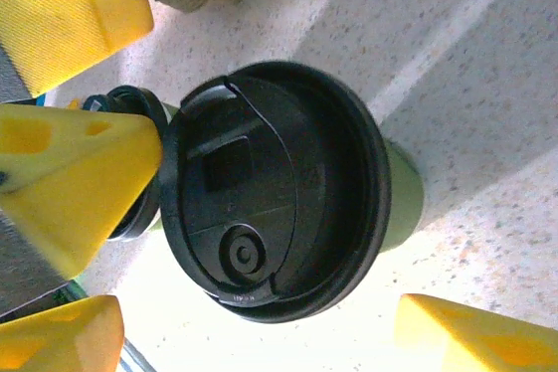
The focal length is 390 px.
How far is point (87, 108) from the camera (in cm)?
21.7
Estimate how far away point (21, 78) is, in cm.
15.2
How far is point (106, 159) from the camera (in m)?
0.085
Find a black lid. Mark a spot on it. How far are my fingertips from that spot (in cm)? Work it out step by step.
Where the fingertips would meet: at (257, 314), depth ≈ 9.3 cm
Black lid: at (274, 175), depth ≈ 11.4 cm
Ahead = object depth - fingertip depth = 11.4 - 9.3 = 2.1 cm
Right of the fingertips ≈ 0.5 cm
Down from the fingertips ≈ -3.3 cm
Total distance = √(ahead² + right² + down²) = √(2.1² + 0.5² + (-3.3)²) = 3.9 cm
